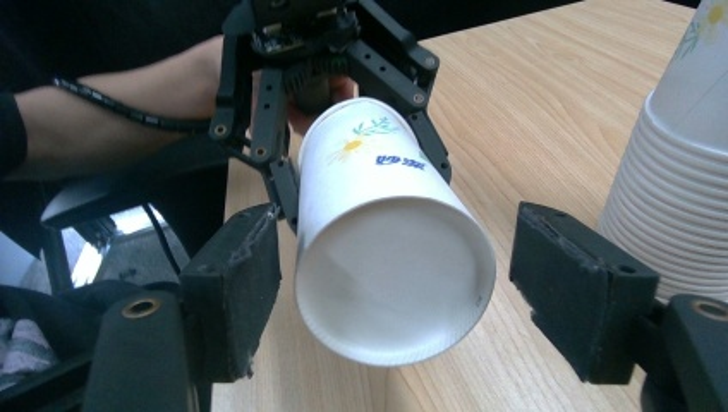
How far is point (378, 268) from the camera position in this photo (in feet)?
0.320

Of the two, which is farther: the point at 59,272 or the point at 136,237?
the point at 136,237

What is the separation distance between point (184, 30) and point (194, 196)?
0.436 m

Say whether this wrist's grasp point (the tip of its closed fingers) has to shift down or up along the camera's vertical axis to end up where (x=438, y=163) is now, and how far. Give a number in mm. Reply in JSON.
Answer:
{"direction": "up", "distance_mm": 25}

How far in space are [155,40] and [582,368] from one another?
834 millimetres

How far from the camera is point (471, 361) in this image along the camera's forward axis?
19.6cm

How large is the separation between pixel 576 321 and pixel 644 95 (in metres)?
0.374

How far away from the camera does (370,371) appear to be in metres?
0.201

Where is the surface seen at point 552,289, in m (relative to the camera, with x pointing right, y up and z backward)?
(0.041, -0.018, -0.082)

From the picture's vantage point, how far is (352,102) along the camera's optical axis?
0.158m

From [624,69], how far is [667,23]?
0.446ft

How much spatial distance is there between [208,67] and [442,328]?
28.1 cm

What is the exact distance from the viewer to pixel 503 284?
0.226m

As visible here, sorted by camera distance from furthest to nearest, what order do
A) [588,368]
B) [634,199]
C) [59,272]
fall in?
[59,272]
[634,199]
[588,368]

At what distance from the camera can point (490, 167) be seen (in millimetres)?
310

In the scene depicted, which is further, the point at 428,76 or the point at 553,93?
the point at 553,93

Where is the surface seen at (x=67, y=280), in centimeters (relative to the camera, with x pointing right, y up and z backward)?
(-77.6, -19.8, -97.2)

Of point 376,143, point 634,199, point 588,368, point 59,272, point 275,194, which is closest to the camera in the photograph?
point 588,368

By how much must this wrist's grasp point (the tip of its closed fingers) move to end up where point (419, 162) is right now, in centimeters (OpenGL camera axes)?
(0.8, 2.0, 0.0)

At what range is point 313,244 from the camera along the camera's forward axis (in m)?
0.092

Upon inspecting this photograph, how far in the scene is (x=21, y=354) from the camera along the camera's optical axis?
0.244 m

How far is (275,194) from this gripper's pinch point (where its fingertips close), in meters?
0.069

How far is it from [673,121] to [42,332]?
0.401m

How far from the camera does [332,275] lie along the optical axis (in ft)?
0.318

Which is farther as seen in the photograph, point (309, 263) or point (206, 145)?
point (206, 145)

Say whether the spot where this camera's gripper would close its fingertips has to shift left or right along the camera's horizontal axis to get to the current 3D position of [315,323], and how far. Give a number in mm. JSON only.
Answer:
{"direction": "left", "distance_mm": 22}

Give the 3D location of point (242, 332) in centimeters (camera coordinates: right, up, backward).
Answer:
(-2.4, -2.5, -7.4)
